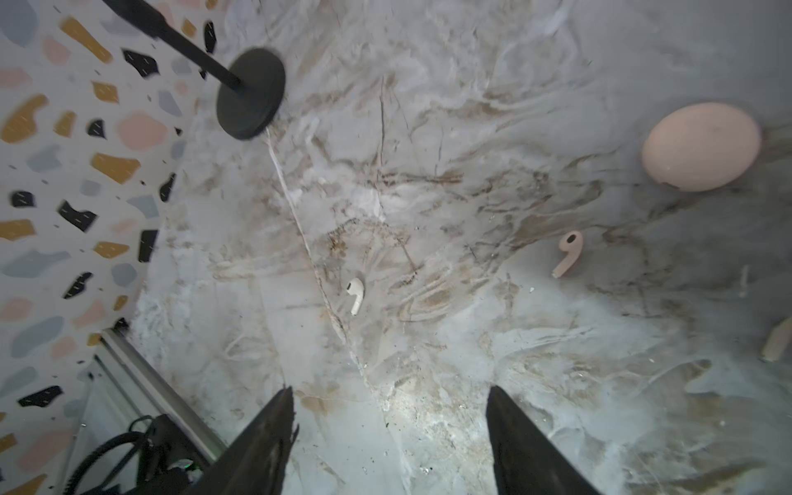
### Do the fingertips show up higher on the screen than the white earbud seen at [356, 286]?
No.

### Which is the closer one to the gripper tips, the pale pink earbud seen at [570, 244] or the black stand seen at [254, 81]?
Closest is the pale pink earbud.

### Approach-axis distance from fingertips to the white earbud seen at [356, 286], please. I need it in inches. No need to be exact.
About 6 inches, forward only.

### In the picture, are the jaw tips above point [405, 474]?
Yes.

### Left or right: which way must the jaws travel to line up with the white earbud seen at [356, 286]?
Looks like left.

